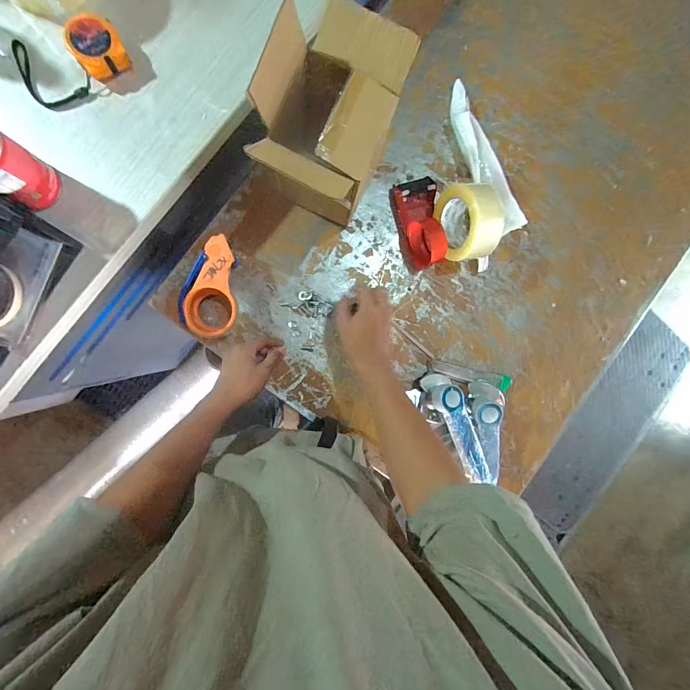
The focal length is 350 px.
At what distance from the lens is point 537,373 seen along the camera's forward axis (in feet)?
2.188

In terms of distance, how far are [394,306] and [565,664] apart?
0.500m

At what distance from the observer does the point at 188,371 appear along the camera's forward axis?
1.177m

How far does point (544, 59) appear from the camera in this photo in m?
0.639

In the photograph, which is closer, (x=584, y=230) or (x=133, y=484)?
(x=133, y=484)

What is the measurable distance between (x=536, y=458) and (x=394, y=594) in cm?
55.8

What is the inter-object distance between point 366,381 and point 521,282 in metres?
0.381

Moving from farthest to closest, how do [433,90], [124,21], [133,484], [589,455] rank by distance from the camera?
[589,455] > [433,90] > [124,21] > [133,484]

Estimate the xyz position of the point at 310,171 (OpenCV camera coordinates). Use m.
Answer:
(-0.042, -0.210, 0.422)

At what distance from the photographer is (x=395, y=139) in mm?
619

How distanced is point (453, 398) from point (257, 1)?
0.666m

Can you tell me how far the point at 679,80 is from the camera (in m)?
0.651

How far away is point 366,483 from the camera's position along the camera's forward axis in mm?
442

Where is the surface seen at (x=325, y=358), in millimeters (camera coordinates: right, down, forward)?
(-35, 25, 623)

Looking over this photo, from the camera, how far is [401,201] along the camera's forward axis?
23.70 inches

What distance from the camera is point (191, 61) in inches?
19.39

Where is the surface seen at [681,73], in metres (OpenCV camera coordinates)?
(0.627, -0.506, 0.648)

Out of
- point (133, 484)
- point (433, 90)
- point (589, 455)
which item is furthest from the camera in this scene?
point (589, 455)

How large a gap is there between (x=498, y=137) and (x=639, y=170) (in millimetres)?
277

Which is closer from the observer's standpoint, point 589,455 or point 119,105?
point 119,105

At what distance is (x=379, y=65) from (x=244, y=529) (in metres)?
0.547

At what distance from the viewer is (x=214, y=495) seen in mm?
347

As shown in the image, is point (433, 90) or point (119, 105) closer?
point (119, 105)
